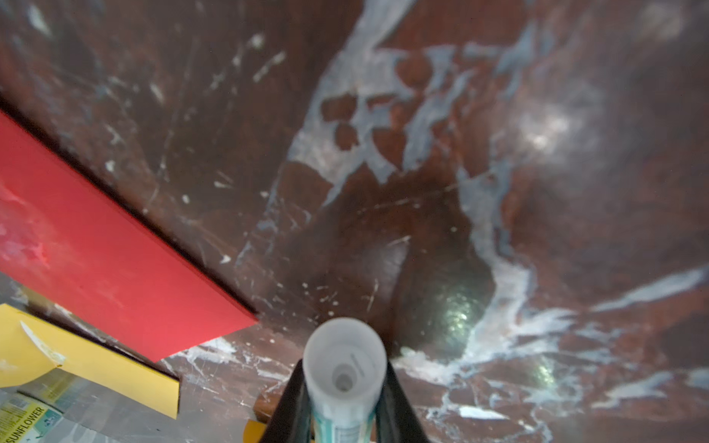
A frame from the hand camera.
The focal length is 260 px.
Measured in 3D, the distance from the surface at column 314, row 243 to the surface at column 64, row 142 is 0.071m.
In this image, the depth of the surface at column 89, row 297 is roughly 0.109m.
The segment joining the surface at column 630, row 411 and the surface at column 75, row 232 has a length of 0.182m.
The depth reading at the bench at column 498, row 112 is 0.043m.
